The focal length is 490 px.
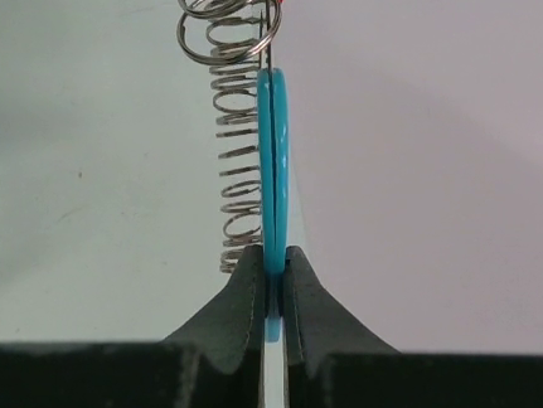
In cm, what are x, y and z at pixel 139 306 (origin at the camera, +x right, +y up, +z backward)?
(-12.0, -9.3, -45.1)

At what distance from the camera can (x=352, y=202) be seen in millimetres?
799

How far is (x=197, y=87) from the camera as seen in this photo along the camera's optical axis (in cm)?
56.6

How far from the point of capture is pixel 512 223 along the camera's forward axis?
71.9cm

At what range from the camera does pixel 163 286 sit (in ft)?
1.587

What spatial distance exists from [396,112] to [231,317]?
27.10 inches

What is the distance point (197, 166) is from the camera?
55.3cm

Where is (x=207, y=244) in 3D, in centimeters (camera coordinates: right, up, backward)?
(-7.3, -4.6, -56.0)

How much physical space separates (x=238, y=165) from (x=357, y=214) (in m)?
0.253

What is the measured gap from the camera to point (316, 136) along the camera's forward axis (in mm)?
788

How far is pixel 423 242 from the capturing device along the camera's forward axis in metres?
0.776

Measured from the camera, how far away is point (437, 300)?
79.8 centimetres

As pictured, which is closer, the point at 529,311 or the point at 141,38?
the point at 141,38

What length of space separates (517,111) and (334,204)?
304mm

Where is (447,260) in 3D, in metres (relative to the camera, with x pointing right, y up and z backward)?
(0.277, -0.088, -0.771)

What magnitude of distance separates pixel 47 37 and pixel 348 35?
464 millimetres

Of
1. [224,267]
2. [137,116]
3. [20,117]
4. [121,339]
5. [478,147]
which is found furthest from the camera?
[478,147]

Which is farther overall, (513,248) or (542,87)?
(513,248)

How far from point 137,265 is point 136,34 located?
8.71 inches

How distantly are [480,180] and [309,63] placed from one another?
0.311m

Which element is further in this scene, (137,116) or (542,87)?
(542,87)

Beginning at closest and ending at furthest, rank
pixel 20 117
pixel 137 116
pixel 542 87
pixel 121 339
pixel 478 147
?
pixel 20 117, pixel 121 339, pixel 137 116, pixel 542 87, pixel 478 147

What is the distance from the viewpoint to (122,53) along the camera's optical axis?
1.491 ft
